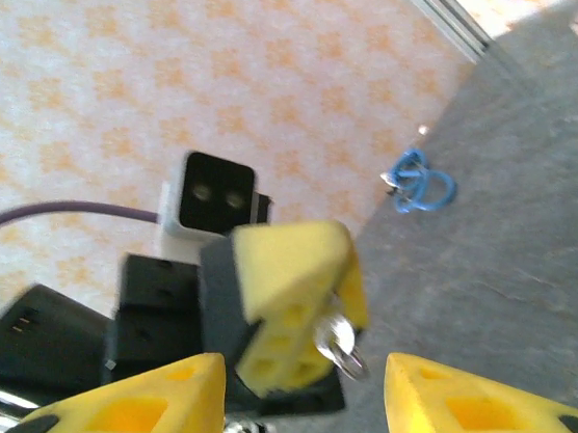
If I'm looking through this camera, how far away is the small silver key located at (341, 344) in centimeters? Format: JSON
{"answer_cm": 13.8}
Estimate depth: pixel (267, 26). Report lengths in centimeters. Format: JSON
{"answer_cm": 69.2}
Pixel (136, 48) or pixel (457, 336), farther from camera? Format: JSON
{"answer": "pixel (136, 48)"}
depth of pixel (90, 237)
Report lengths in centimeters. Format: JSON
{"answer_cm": 66.9}
